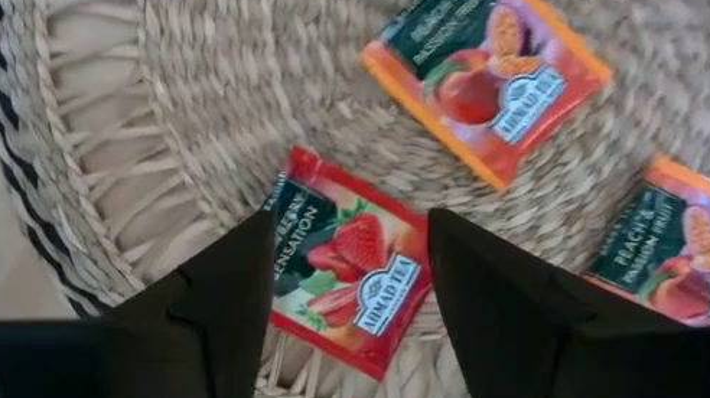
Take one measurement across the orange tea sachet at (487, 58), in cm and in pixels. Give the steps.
Actual size ≈ 6.3 cm
Edge pixels: (425, 124), (543, 1)
Size in pixels = √((543 - 425)² + (124 - 1)²) = 170 px
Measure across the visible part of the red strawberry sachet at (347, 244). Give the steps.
Actual size ≈ 6.3 cm
Edge pixels: (299, 337), (377, 190)
Size in pixels = √((377 - 299)² + (337 - 190)²) = 166 px
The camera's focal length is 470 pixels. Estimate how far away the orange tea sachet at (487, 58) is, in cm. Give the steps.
Depth = focal length · actual size / size in pixels = 470 · 6.3 / 170 = 17.4 cm
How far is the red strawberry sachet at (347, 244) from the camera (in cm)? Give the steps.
Depth = focal length · actual size / size in pixels = 470 · 6.3 / 166 = 17.8 cm
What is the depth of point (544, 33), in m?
0.17
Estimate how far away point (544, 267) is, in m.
0.07
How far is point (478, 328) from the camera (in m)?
0.08
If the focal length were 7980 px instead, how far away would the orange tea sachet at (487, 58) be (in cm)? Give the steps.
Depth = focal length · actual size / size in pixels = 7980 · 6.3 / 170 = 295.7 cm
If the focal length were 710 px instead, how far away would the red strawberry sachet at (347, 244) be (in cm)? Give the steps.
Depth = focal length · actual size / size in pixels = 710 · 6.3 / 166 = 26.9 cm
